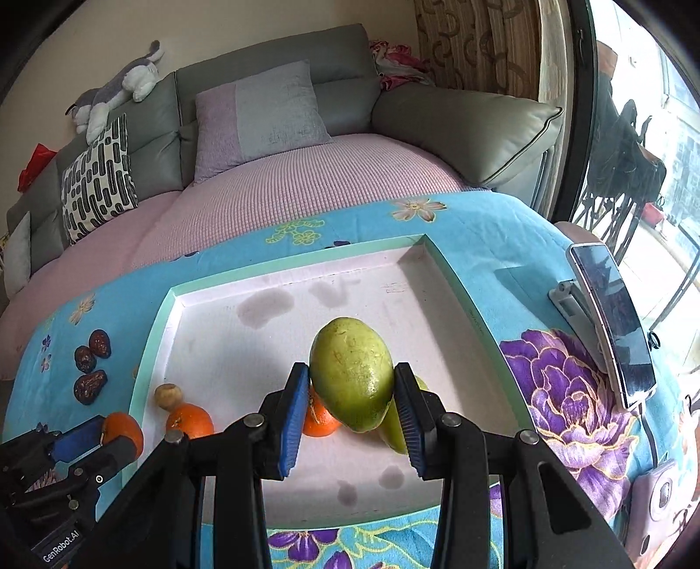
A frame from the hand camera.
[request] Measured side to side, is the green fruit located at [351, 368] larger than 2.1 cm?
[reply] yes
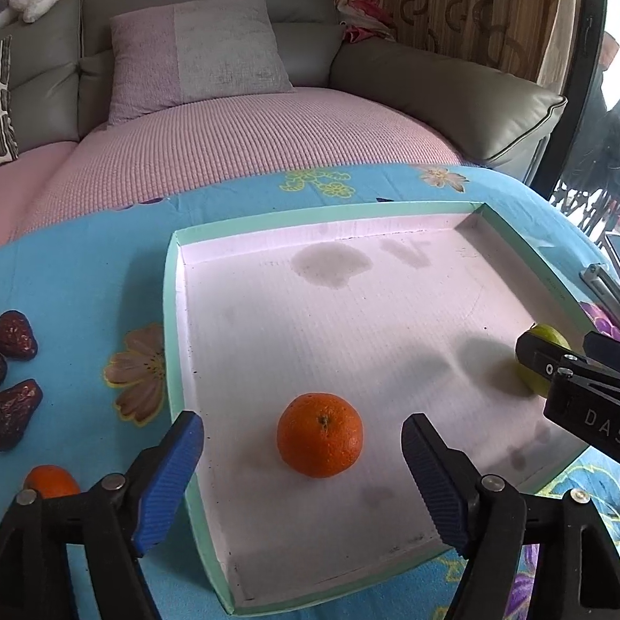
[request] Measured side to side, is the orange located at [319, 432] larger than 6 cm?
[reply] no
